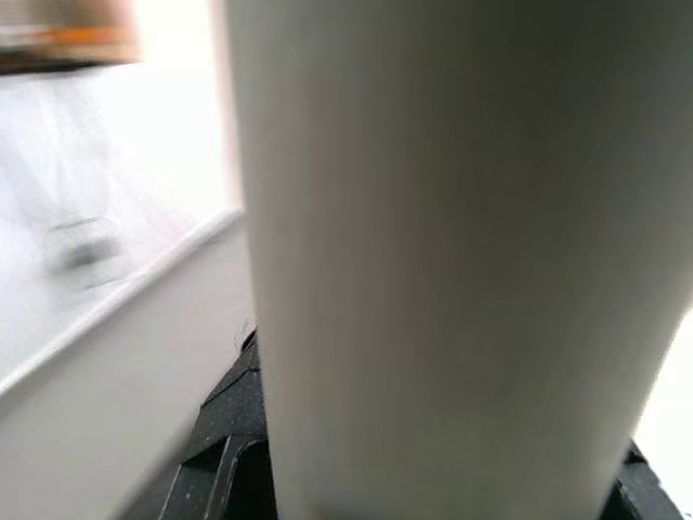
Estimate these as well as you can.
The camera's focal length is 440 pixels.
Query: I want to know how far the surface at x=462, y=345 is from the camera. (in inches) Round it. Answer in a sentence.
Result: The estimated depth of the surface at x=462, y=345 from the camera is 2 inches.
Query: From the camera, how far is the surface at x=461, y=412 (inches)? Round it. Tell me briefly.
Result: The surface at x=461, y=412 is at a depth of 2 inches.
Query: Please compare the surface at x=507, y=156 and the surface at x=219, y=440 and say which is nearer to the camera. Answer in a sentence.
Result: The surface at x=507, y=156 and the surface at x=219, y=440 differ in depth, and the closer of them is the surface at x=507, y=156.
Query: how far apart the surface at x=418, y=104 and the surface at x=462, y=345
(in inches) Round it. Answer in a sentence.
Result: A string stretched from the surface at x=418, y=104 to the surface at x=462, y=345 would measure 1 inch.
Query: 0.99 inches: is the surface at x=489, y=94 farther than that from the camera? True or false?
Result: true
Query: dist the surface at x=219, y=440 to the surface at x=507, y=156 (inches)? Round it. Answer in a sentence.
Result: The distance separating the surface at x=219, y=440 and the surface at x=507, y=156 is roughly 2 inches.
